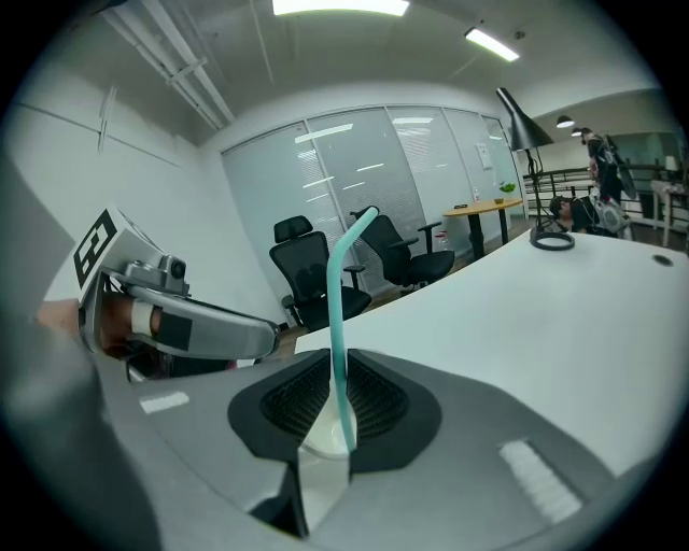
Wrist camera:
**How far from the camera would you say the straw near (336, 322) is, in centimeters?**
10.8

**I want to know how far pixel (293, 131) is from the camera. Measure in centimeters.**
152.3

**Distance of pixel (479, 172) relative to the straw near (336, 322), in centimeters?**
331.8

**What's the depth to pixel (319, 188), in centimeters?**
172.8

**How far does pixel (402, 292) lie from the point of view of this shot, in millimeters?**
1720

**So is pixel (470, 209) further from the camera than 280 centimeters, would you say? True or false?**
False.

